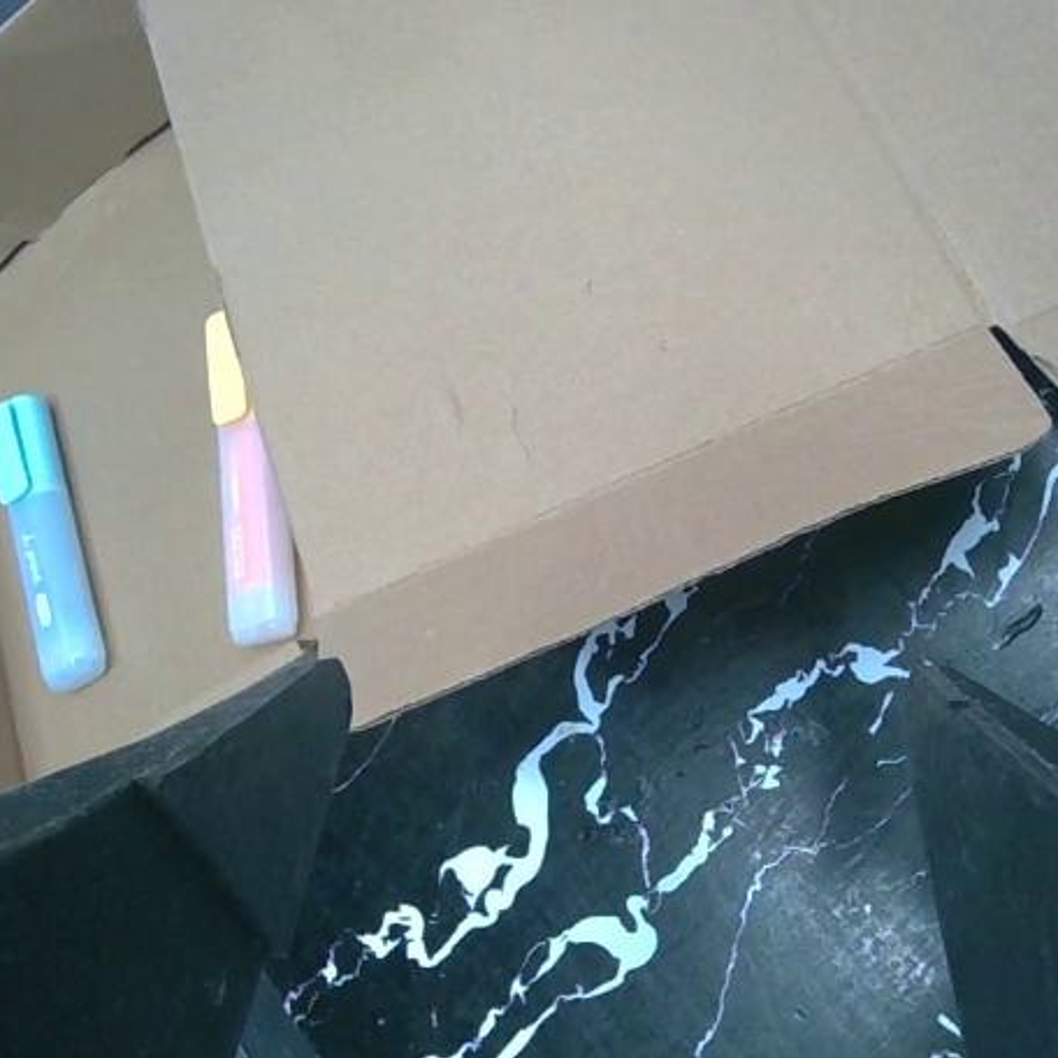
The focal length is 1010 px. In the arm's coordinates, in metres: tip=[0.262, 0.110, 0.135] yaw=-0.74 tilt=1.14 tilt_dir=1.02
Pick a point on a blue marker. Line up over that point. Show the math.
Blue marker: at (22, 446)
Going straight down, the gripper lands at: (816, 733)
Offset right in the image ≈ -0.291 m
Offset up in the image ≈ 0.113 m
Image right, in the arm's axes = (cos(yaw), sin(yaw)) = (cos(-0.74), sin(-0.74)) = (0.738, -0.674)
Image up, in the arm's axes = (-sin(yaw), cos(yaw)) = (0.674, 0.738)
Move = offset right × image right + offset up × image up = -0.291 × (0.738, -0.674) + 0.113 × (0.674, 0.738) = (-0.139, 0.280) m
Target = tip + move = (0.262, 0.110) + (-0.139, 0.280) = (0.123, 0.390) m
Length of the move = √((-0.139)² + 0.280²) = 0.313 m
Lined up already (within 0.02 m)? 0.313 ≥ 0.02, so no
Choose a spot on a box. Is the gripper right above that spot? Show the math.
Box: at (616, 244)
Going straight down, the gripper lands at: (816, 733)
Offset right in the image ≈ -0.037 m
Offset up in the image ≈ 0.126 m
Image right, in the arm's axes = (cos(yaw), sin(yaw)) = (cos(-0.74), sin(-0.74)) = (0.738, -0.674)
Image up, in the arm's axes = (-sin(yaw), cos(yaw)) = (0.674, 0.738)
Move = offset right × image right + offset up × image up = -0.037 × (0.738, -0.674) + 0.126 × (0.674, 0.738) = (0.058, 0.118) m
Target = tip + move = (0.262, 0.110) + (0.058, 0.118) = (0.320, 0.228) m
Length of the move = √(0.058² + 0.118²) = 0.131 m
Lined up (within 0.02 m)? 0.131 ≥ 0.02, so no
